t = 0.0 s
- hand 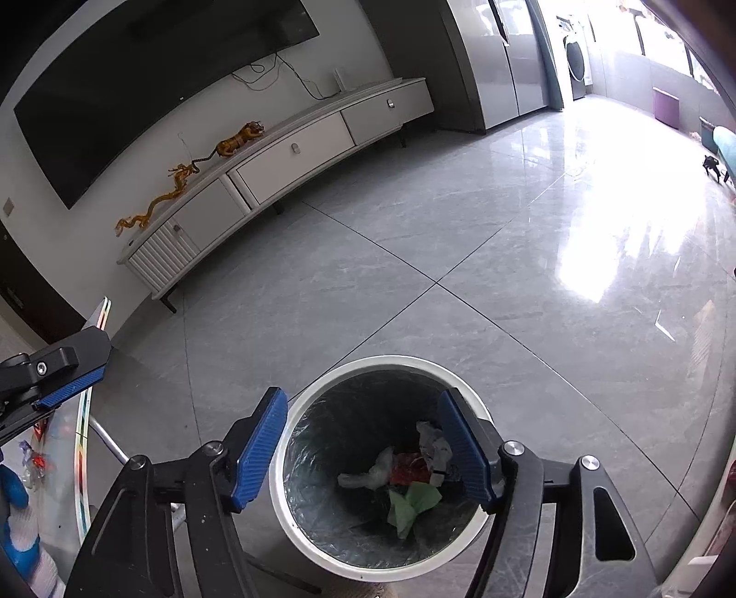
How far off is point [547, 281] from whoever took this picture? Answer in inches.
24.0 in
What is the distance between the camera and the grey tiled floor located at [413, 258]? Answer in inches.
32.2 in
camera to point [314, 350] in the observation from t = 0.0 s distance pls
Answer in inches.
29.1 in
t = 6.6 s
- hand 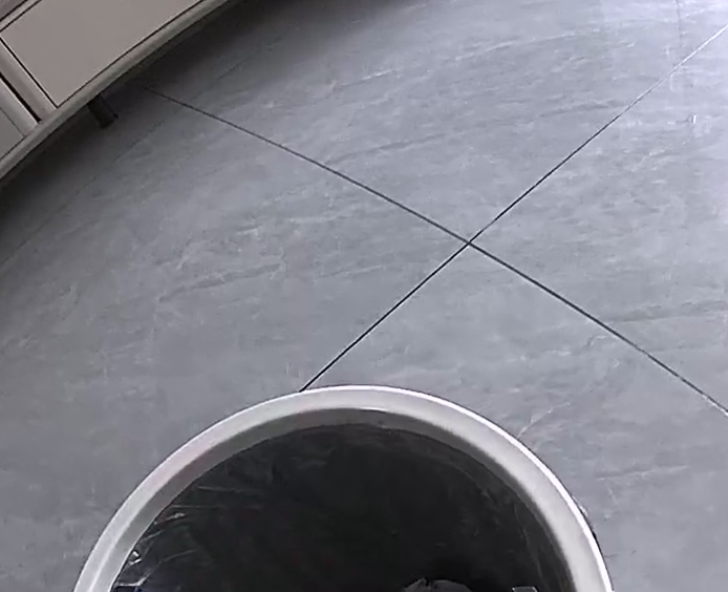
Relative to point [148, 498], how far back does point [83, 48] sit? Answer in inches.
34.1 in
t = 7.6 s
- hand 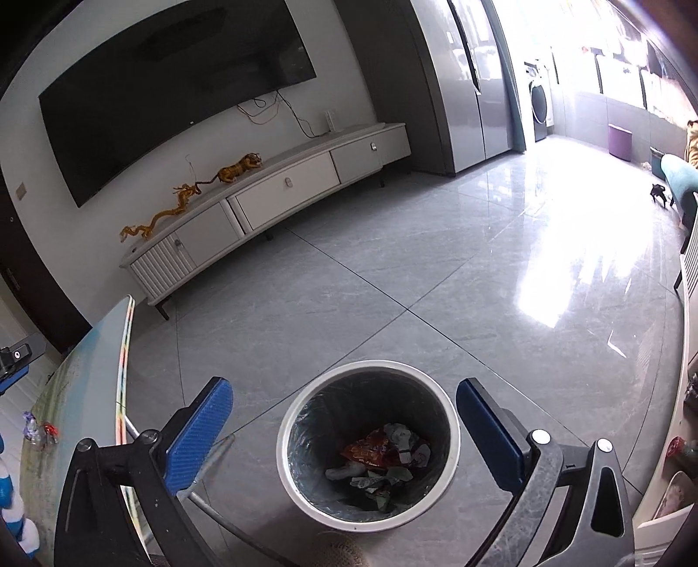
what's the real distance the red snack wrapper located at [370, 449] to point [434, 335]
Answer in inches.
15.8 in
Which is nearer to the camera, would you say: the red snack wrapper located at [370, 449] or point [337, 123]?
the red snack wrapper located at [370, 449]
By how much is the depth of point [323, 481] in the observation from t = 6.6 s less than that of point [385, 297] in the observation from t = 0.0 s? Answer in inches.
17.2 in
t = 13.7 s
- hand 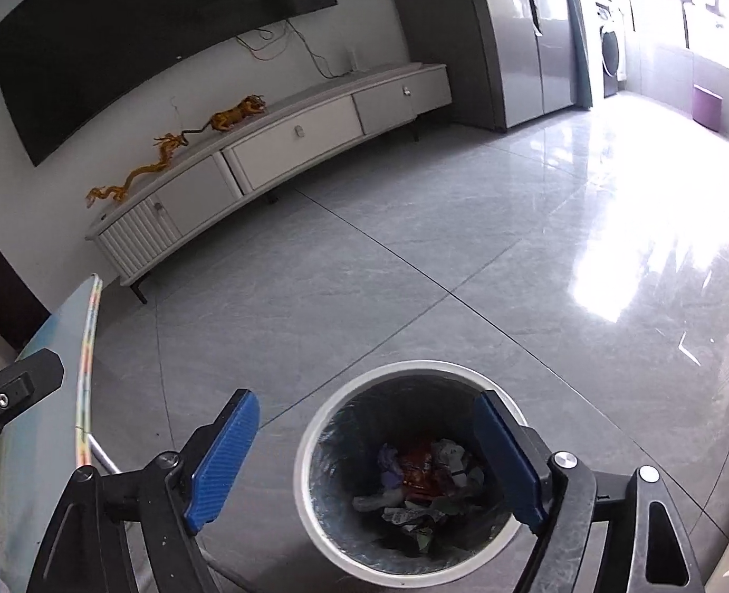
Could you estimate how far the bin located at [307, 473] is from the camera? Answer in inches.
12.4 in
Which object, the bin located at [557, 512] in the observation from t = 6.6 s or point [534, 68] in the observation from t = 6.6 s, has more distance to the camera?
point [534, 68] in the observation from t = 6.6 s
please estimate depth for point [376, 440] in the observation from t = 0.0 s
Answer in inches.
16.6 in
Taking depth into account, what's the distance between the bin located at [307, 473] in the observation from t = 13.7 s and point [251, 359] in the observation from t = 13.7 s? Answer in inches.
21.6 in
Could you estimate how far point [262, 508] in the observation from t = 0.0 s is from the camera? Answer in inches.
20.2 in
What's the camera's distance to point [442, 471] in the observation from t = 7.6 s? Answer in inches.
10.6 in
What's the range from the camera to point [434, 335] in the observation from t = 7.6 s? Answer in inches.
28.8 in
